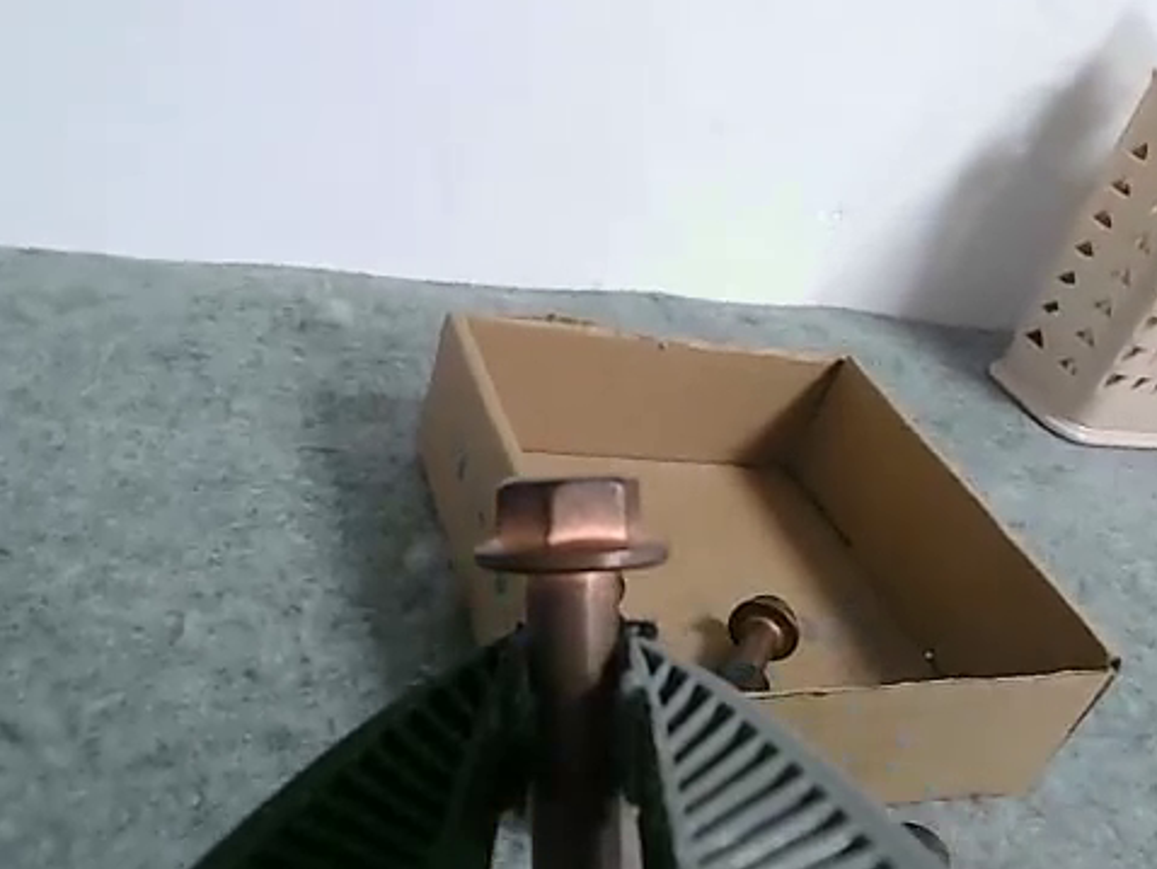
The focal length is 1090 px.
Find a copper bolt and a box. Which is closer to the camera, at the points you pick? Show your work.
Copper bolt: at (763, 625), depth ≈ 31.5 cm
Box: at (816, 441), depth ≈ 40.7 cm
Depths: 31.5 < 40.7
Closer: copper bolt
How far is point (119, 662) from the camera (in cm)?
25.2
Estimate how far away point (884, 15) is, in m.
0.470
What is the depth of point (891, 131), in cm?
50.9
